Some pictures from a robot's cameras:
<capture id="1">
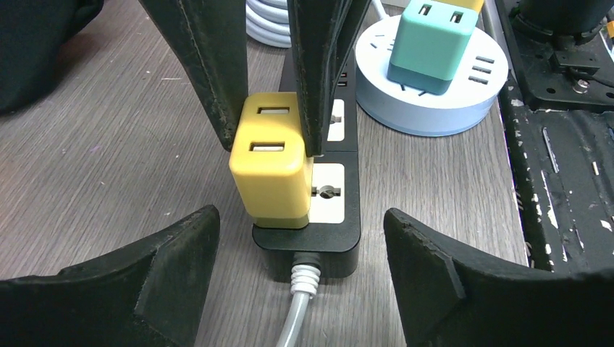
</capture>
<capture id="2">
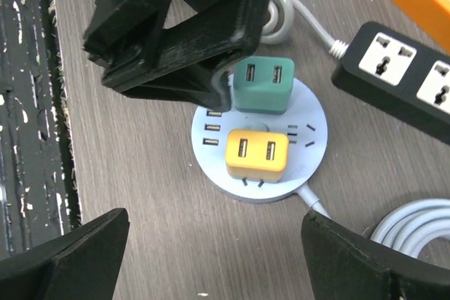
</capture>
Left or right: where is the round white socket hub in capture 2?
right

